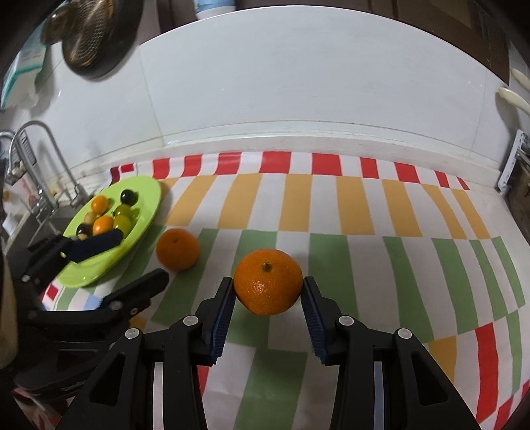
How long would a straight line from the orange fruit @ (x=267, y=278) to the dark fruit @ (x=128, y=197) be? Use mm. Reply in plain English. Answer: 267 millimetres
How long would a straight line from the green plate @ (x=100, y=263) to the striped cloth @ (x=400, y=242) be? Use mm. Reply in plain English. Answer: 345 millimetres
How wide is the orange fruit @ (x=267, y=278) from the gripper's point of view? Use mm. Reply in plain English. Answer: I'd put it at 37 millimetres.
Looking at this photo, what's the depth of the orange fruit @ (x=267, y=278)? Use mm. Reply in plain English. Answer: Estimated at 99 millimetres.
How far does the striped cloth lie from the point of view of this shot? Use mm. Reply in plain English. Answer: The depth is 180 millimetres.
